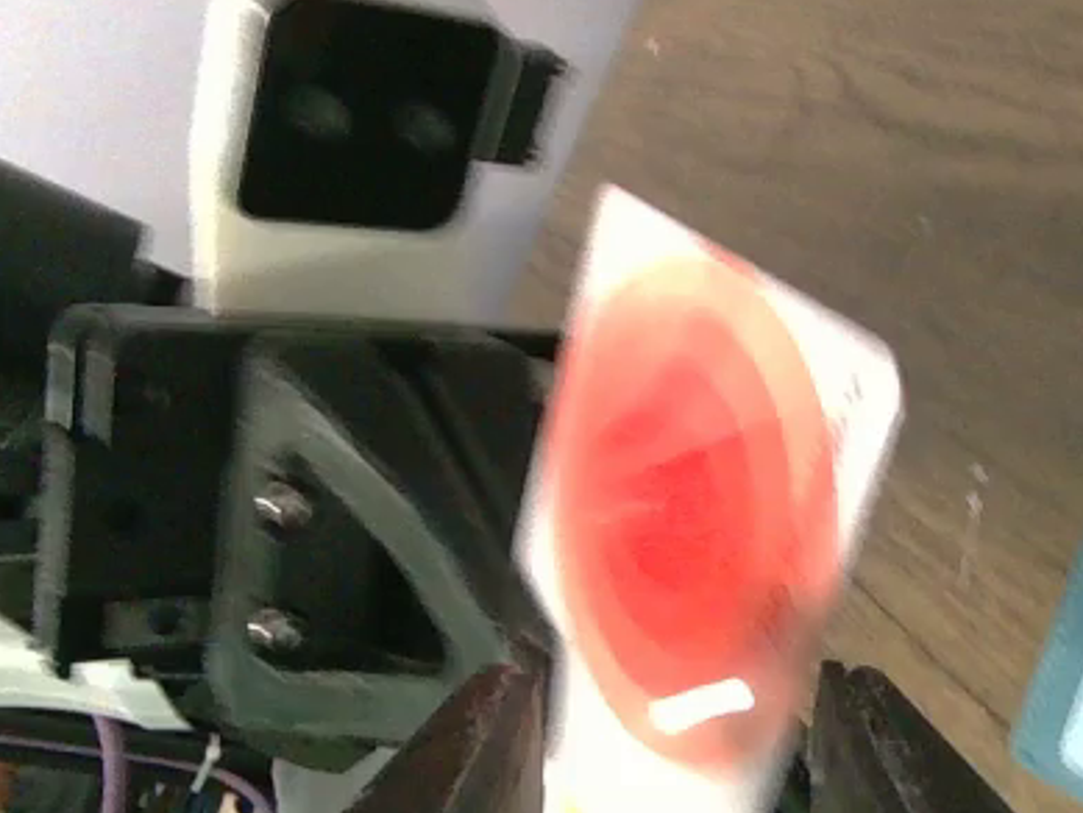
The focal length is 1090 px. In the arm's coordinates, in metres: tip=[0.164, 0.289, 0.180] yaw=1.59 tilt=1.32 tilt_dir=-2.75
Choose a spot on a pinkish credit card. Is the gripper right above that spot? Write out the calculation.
Pinkish credit card: pixel (725, 416)
Going straight down, the gripper lands at: (747, 749)
Error right in the image ≈ 0.013 m (as if seen from straight overhead; perspective puts the point's pixel left of the landing spot)
Error up in the image ≈ 0.025 m
Image right, in the arm's axes = (cos(yaw), sin(yaw)) = (cos(1.59), sin(1.59)) = (-0.019, 1.000)
Image up, in the arm's axes = (-sin(yaw), cos(yaw)) = (-1.000, -0.019)
Move = error right · image right + error up · image up = 0.013 · (-0.019, 1.000) + 0.025 · (-1.000, -0.019) = (-0.025, 0.013) m
Goal = tip + move = (0.164, 0.289) + (-0.025, 0.013) = (0.139, 0.302) m
Length of the move = √((-0.025)² + 0.013²) = 0.028 m
Lined up (within 0.02 m)? 0.028 ≥ 0.02, so no
